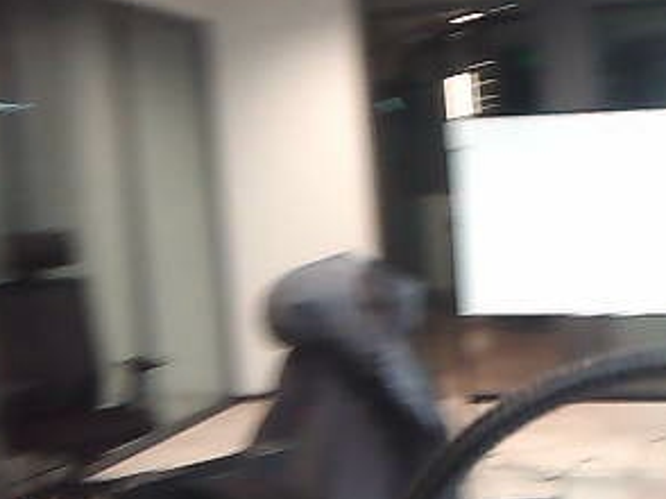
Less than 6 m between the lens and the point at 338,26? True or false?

True

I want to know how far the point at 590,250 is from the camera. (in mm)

~2732 mm

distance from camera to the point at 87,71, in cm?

~411.3 cm

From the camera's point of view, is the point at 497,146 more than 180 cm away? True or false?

True

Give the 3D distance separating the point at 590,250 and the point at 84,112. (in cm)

~218.9 cm

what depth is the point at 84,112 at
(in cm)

~408.8 cm

